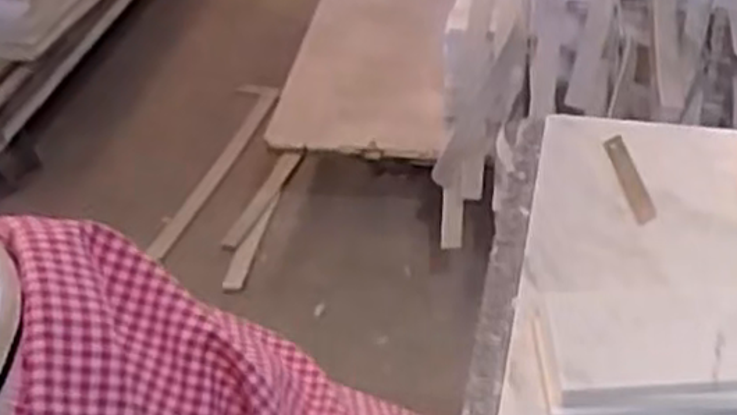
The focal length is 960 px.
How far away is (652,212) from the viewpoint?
693 mm

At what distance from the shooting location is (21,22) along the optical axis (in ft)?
7.22

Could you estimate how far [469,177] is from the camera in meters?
1.70

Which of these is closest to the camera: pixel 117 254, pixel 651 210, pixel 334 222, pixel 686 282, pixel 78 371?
pixel 78 371

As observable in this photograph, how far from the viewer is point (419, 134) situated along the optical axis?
1952 millimetres

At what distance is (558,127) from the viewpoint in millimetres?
778

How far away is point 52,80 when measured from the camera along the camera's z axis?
2.34 meters

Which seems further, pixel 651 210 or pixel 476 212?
pixel 476 212

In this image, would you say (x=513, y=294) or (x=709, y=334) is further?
(x=513, y=294)

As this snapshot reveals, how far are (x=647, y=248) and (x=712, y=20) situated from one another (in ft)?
3.38

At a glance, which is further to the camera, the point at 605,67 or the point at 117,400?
the point at 605,67

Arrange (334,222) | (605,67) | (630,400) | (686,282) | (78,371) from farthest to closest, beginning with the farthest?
(334,222)
(605,67)
(686,282)
(630,400)
(78,371)

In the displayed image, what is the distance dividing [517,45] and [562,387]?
1239 mm

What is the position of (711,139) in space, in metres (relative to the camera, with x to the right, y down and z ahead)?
(0.275, -0.054, 0.755)

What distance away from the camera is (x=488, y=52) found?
1.74 metres

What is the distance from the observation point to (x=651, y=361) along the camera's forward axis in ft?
1.79

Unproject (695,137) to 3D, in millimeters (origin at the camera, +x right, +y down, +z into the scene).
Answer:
(264, -57, 759)

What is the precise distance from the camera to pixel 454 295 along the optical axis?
184.7 cm

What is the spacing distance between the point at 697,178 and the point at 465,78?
106.9cm

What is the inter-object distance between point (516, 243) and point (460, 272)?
3.777 ft

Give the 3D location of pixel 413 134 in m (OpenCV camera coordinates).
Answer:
(0.093, -0.148, 1.955)

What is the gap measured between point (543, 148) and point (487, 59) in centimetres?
101.2

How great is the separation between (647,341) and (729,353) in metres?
0.05
